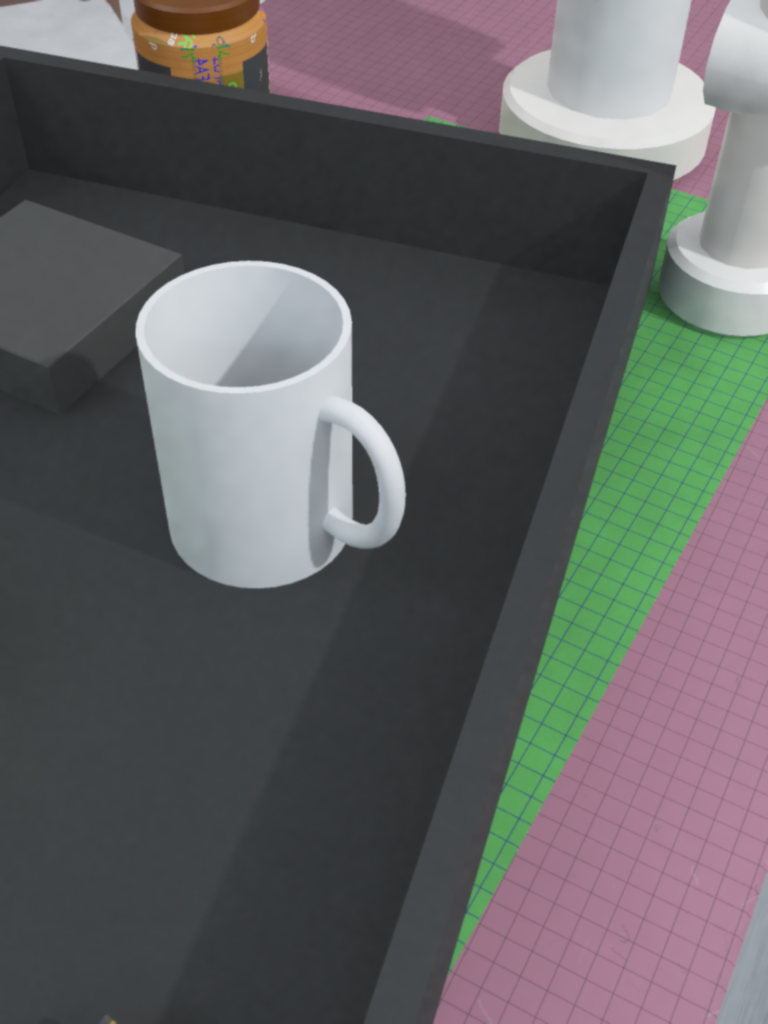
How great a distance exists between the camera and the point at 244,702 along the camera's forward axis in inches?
18.05

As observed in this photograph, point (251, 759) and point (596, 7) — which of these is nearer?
point (251, 759)

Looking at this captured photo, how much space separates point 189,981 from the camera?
1.257ft

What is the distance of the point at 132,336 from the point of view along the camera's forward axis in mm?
602

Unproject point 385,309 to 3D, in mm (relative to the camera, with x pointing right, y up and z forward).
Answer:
(1, 110, 635)

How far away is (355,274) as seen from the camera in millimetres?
657

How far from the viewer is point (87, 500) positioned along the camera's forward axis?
53.3 centimetres

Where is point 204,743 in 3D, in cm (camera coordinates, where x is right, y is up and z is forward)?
(-6.8, -8.8, 44.5)

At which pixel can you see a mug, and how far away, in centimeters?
(264, 442), 43.8 centimeters

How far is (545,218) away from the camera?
2.089ft

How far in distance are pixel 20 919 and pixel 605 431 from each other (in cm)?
32.8

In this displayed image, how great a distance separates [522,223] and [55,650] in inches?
13.56

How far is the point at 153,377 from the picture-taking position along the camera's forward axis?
0.434 m

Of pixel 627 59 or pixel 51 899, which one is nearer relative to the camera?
pixel 51 899

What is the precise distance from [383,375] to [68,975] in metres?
0.324

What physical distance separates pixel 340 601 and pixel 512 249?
0.263 metres

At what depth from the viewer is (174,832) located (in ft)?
1.377

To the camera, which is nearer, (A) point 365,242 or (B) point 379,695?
(B) point 379,695
